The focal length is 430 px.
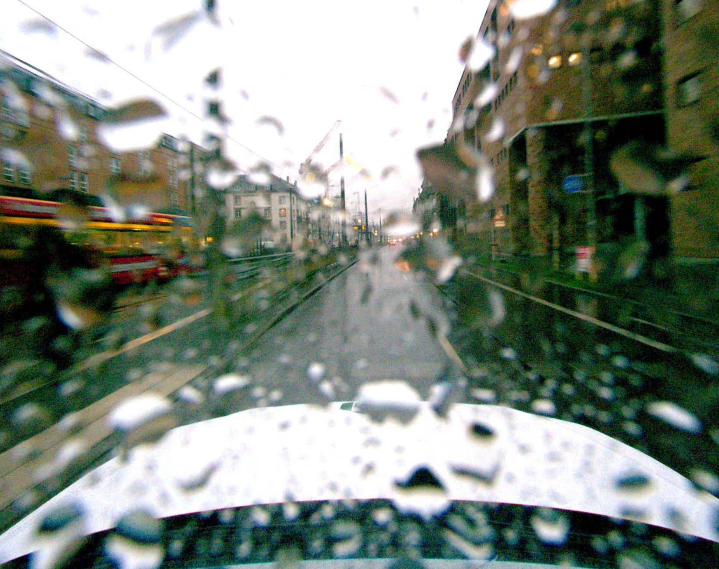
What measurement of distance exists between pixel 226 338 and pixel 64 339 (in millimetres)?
2371

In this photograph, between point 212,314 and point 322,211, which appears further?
point 322,211

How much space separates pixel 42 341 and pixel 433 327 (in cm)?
565

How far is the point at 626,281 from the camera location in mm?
13792

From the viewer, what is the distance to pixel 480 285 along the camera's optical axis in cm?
2601

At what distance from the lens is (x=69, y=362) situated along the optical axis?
507cm

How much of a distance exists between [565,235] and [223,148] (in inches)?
1137

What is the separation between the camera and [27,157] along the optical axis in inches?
1624

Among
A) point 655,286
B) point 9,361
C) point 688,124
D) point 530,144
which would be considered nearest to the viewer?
point 9,361

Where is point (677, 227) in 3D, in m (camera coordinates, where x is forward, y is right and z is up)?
(17.57, 13.44, 2.39)

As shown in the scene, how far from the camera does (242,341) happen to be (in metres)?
7.00

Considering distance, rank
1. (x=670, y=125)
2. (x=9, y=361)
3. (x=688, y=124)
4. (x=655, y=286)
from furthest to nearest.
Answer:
(x=670, y=125), (x=688, y=124), (x=655, y=286), (x=9, y=361)

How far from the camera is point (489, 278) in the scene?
25799 mm

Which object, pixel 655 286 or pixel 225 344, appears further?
pixel 655 286

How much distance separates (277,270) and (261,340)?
4160 millimetres

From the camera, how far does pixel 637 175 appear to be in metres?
23.2

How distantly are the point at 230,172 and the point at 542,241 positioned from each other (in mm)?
24064

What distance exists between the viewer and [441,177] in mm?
73313

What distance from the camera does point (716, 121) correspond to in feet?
49.5

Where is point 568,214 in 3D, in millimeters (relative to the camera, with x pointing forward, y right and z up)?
(29654, 14874, 4984)

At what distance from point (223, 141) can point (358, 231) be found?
48788 millimetres

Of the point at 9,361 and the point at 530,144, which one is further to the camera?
the point at 530,144

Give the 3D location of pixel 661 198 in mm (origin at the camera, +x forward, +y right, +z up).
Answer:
(27521, 20116, 5671)
